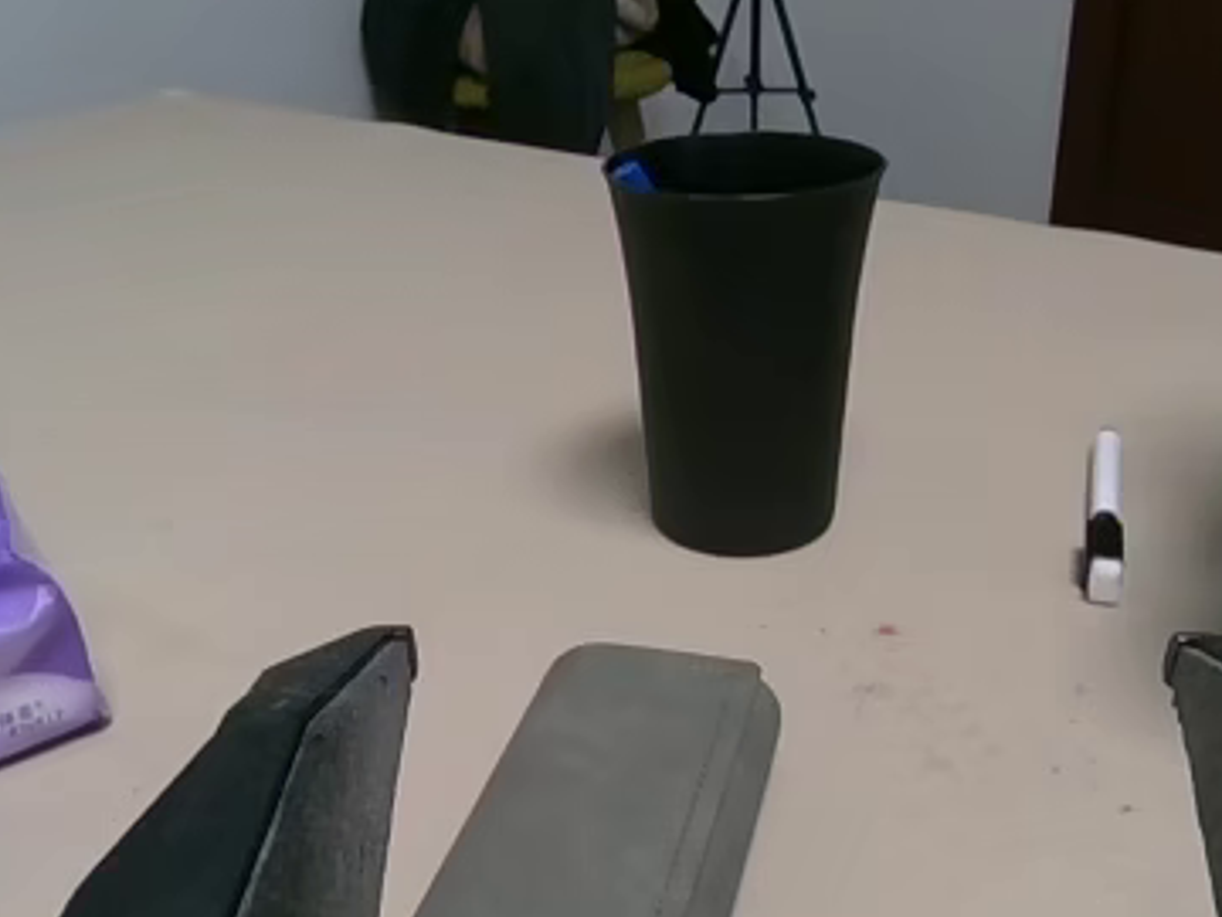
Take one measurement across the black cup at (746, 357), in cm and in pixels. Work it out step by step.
Actual span ≈ 13.3 cm
Endpoints: (746, 134), (746, 555)
Apparent span = 555 − 134 = 421 px
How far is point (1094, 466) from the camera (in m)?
0.45
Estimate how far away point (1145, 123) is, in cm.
206.9
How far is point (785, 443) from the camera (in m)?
0.40
